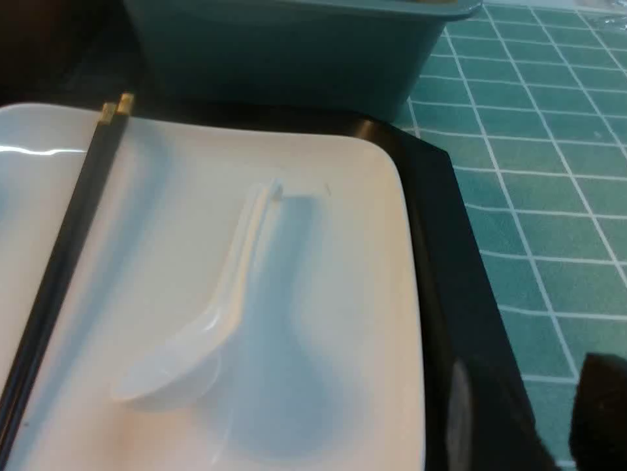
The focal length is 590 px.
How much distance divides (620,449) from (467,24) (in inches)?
20.27

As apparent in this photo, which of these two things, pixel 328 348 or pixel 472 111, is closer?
pixel 328 348

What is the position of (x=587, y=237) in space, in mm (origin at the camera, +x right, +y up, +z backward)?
(158, -1, -340)

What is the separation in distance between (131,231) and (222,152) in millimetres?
74

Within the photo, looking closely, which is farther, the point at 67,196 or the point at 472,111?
the point at 472,111

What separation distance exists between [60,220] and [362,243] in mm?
156

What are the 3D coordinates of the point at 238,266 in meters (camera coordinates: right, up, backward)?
(-0.037, -0.015, -0.294)

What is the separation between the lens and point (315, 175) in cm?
34.2

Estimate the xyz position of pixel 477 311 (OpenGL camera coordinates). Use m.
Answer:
(0.071, -0.033, -0.254)

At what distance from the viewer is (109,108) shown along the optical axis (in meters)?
0.342

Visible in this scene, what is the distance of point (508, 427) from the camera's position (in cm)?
8.5

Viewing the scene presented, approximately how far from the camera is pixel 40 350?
0.825ft

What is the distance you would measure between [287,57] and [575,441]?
30.3 centimetres

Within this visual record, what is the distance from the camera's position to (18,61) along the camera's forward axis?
36.5 cm

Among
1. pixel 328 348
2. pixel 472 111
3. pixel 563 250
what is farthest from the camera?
pixel 472 111

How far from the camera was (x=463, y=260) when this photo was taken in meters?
0.279

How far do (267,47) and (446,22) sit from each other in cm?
10.4

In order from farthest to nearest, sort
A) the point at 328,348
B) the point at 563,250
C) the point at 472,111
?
the point at 472,111, the point at 563,250, the point at 328,348

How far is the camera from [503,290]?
305 millimetres

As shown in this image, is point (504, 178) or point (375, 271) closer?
point (375, 271)

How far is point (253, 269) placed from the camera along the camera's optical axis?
29.5 centimetres

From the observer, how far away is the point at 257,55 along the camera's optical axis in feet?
1.191

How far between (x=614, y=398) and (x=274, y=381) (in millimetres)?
174
